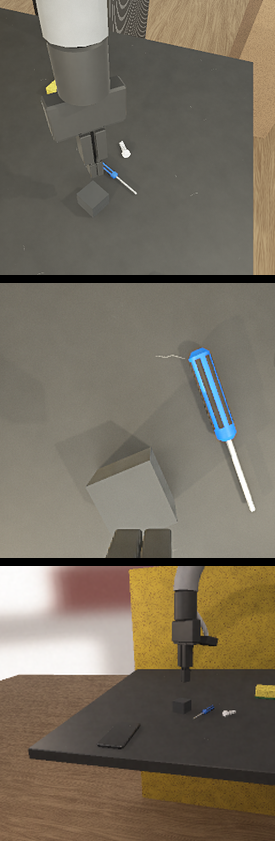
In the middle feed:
Distance of the block at pixel (133, 494) from the lens? Give it in millimeters. No need to be exact. Answer: 168
What's the distance to the screwdriver at pixel (216, 407) from the camera position? Give it in millimeters. No need to be exact. Answer: 181
How far does the screwdriver at pixel (216, 407) sit from the block at pixel (133, 494)? Give it in millimeters. No need to be exact. Answer: 75
distance from camera to pixel (226, 501)? Give it in millimeters. No need to be exact. Answer: 202
Checking: how far is pixel (45, 359) from my camera right now? Give it in millimeters. No need to be exact. Answer: 199
i need the depth for pixel (200, 367)
Give it in millimeters. No need to be exact. Answer: 179
How far does the camera sit from pixel (27, 317)? Give it in millimeters. No need to be exact. Answer: 197
What is the distance between pixel (27, 317) and pixel (150, 404), measured point to point? Give it in millimeters. No need to be exact. Answer: 91
